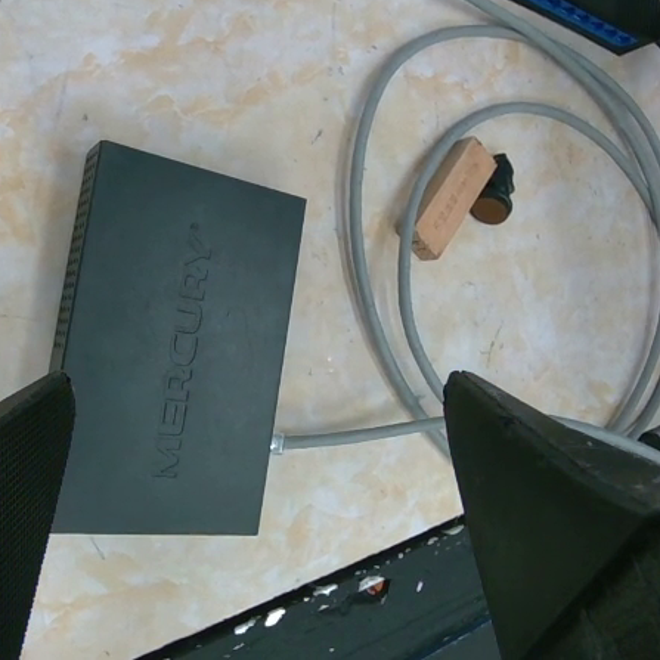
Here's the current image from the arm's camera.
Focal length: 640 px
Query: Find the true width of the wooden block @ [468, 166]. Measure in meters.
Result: 0.029
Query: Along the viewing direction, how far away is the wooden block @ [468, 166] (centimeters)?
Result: 36.8
